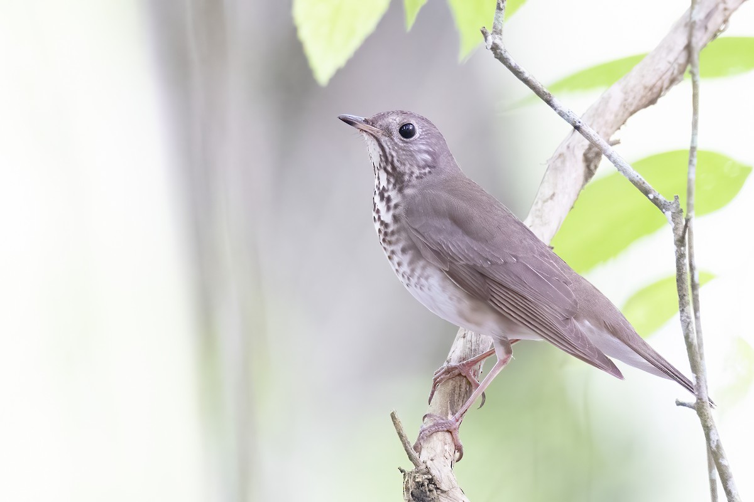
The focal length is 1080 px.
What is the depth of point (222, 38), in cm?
54.3
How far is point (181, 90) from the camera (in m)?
0.538
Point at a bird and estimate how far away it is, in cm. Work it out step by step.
Position in the image: (482, 261)
Opposite edges: (340, 120), (690, 391)
Apparent span = sqrt((690 - 340)^2 + (391 - 120)^2) = 443 px
Physical span: about 15.8 cm
Depth = focal length * physical span / apparent span = 1080 * 15.8 / 443 = 38.5 cm
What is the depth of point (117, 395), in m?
0.530
